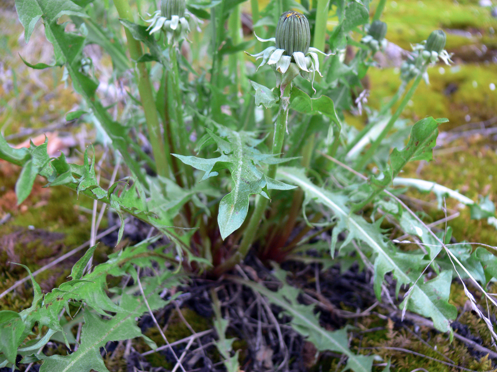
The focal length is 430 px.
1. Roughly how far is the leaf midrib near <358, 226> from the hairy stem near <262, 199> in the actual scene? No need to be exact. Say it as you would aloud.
Forty-four millimetres
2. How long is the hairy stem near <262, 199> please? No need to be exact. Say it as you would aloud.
Eighty millimetres
